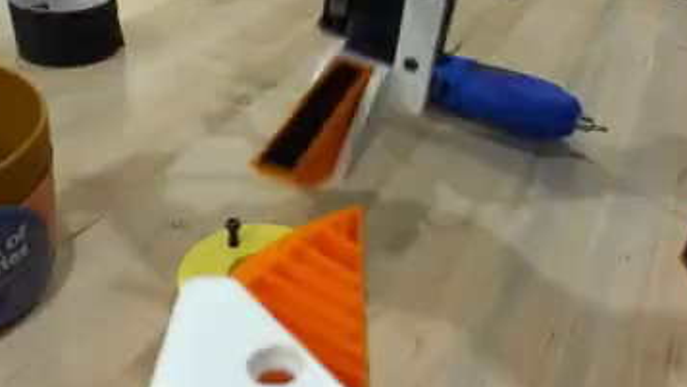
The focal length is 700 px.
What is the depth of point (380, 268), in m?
0.422
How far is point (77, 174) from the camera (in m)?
0.471
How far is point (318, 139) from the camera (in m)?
0.333
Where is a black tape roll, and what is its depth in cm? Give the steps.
Location: (64, 4)
Edge pixels: (13, 30), (115, 11)
Size in the image = √((115 − 13)² + (30 − 11)²) = 104 px
True size ≈ 8.3 cm
Depth = focal length × true size / size in the image = 700 × 8.3 / 104 = 55.9 cm
